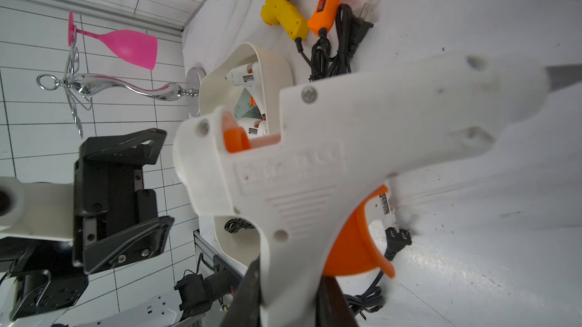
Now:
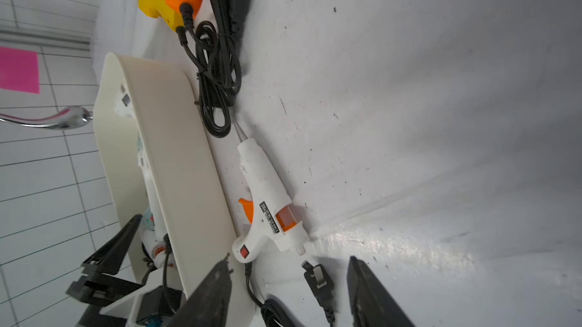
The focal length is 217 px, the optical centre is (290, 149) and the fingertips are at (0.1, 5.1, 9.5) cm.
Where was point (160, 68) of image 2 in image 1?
[276, 59]
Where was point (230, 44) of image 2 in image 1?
[347, 58]
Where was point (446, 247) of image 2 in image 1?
[502, 220]
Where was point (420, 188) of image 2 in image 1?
[491, 179]
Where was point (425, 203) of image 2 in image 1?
[492, 190]
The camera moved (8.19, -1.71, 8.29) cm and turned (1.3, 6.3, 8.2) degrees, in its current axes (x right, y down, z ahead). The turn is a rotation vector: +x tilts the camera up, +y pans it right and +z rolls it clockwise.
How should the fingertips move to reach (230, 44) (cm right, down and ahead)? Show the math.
In image 1: (347, 58)
Lens distortion: small
Without the rotation = (347, 58) rotated by (-1.3, -6.3, -8.2) degrees = (309, 60)
Disparity in x = 309 - 230 = 79 px
Pixels from centre = 309 - 290 = 19 px
Depth = (focal length × move right - pixels from centre × move ahead) / disparity = (217 × 8.19 - 19 × 8.29) / 79 = (1777.23 - 157.51) / 79 = 1619.72 / 79 = 20.5 cm
Right of the camera ≈ -5.7 cm
Down from the camera ≈ -9.3 cm
From the fingertips = (right, down, depth) - fingertips = (-5.7, -9.3, 20.5) - (0.1, 5.1, 9.5) = (-5.8, -14.4, 11.0) cm
Between the fingers? no
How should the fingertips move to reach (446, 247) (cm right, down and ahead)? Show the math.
In image 1: (502, 220)
Lens distortion: small
Without the rotation = (502, 220) rotated by (-1.3, -6.3, -8.2) degrees = (468, 192)
Disparity in y = 192 - 247 = -55 px
Pixels from centre = 192 - 149 = 43 px
Depth = (focal length × move down - pixels from centre × move ahead) / disparity = (217 × (-1.71) - 43 × 8.29) / (-55) = (-371.07 - 356.47) / (-55) = -727.54 / (-55) = 13.2 cm
Right of the camera ≈ 9.6 cm
Down from the camera ≈ 5.6 cm
From the fingertips = (right, down, depth) - fingertips = (9.6, 5.6, 13.2) - (0.1, 5.1, 9.5) = (9.5, 0.5, 3.7) cm
Between the fingers? no
